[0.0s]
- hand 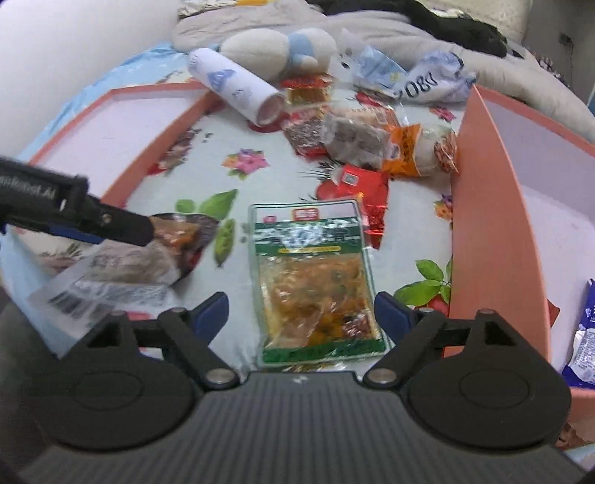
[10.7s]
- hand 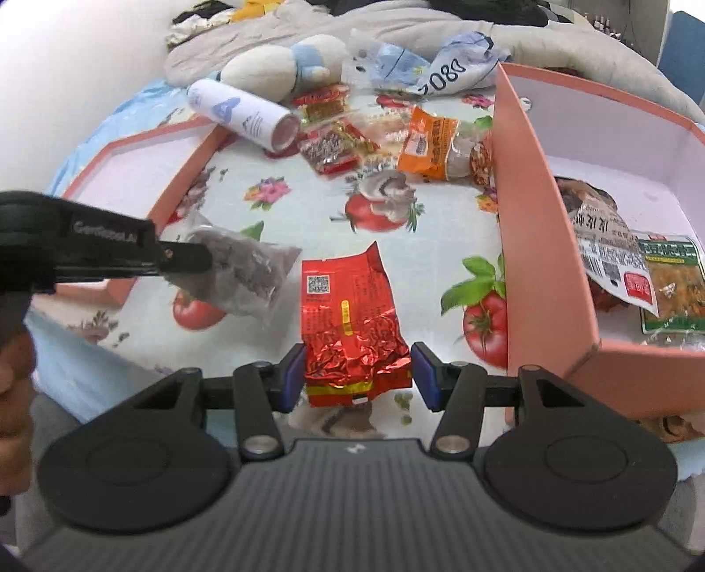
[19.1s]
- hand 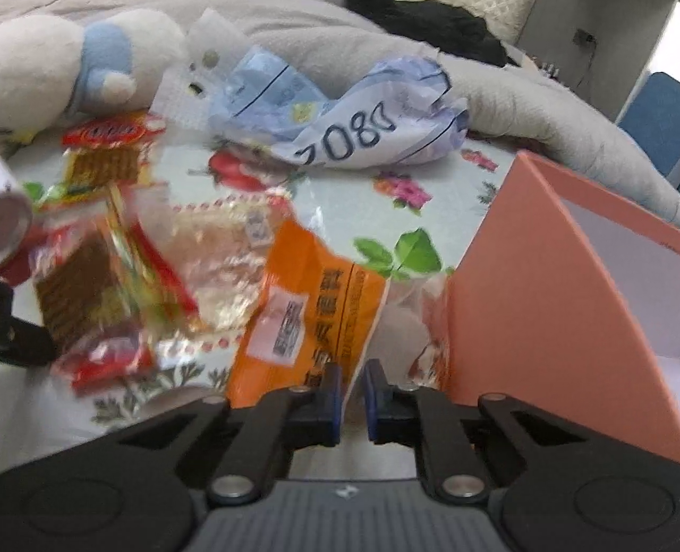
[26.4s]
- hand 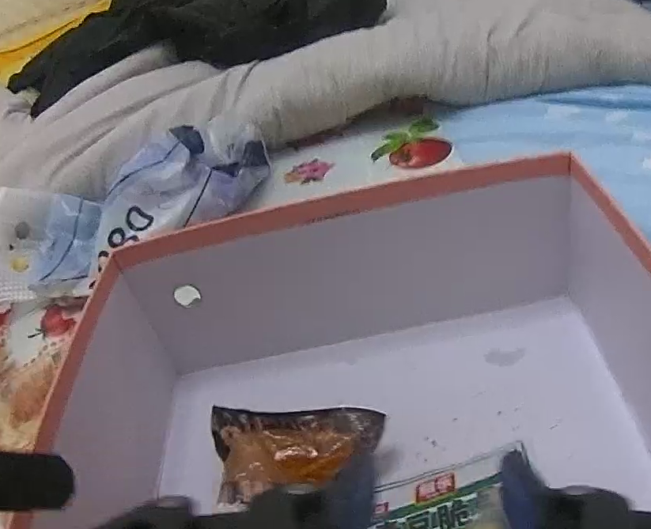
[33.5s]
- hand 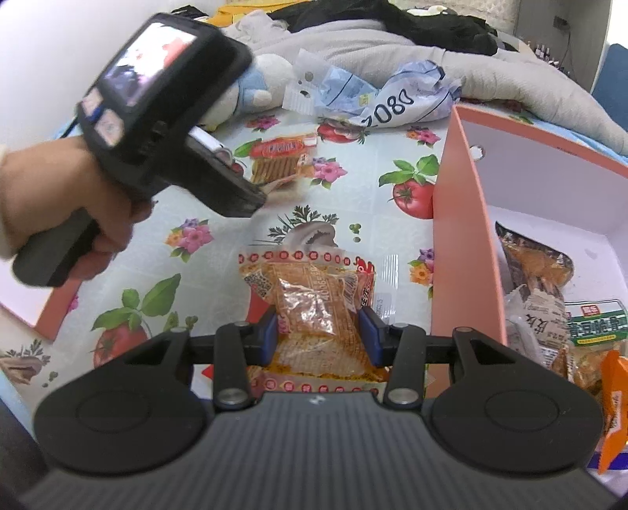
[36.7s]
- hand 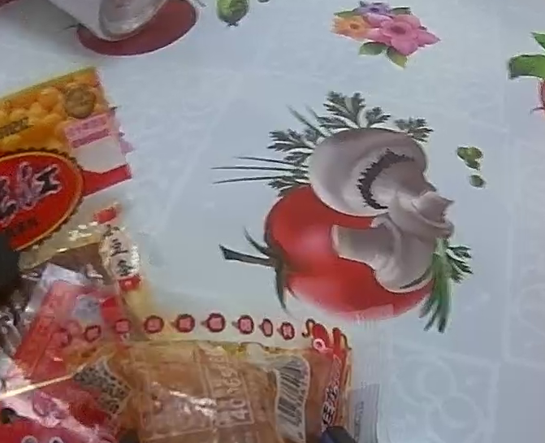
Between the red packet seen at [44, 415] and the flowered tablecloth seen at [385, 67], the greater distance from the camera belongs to the flowered tablecloth.
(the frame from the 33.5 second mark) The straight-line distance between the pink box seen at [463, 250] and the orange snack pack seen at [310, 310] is 10.8cm.
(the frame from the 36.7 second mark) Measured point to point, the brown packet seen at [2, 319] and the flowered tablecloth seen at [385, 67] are 22.0cm apart.
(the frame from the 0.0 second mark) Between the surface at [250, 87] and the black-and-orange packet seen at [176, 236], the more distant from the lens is the surface at [250, 87].
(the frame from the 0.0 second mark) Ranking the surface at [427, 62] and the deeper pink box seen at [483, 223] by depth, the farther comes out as the surface at [427, 62].
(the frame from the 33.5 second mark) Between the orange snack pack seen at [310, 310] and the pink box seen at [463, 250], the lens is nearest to the orange snack pack.
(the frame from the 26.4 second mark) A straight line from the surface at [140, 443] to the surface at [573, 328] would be 29.8cm long.
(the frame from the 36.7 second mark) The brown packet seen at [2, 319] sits 17.5cm from the camera.
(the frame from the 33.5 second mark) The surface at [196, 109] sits 10.9cm from the camera.
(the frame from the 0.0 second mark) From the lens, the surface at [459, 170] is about 28.3cm away.
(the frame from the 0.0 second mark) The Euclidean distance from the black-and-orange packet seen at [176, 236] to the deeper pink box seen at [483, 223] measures 25.8cm.
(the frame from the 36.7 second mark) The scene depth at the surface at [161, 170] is 24.9cm.
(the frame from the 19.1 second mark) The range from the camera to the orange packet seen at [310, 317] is 17.9cm.
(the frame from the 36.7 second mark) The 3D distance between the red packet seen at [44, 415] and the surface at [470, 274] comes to 15.8cm.
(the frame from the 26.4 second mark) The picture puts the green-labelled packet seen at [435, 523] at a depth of 26.5cm.
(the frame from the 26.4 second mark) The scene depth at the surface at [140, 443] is 35.1cm.
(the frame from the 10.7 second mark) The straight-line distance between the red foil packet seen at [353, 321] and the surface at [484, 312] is 13.5cm.
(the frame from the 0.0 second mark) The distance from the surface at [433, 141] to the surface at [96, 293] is 36.8cm.
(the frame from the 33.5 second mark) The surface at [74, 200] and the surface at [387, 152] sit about 36.7cm from each other.
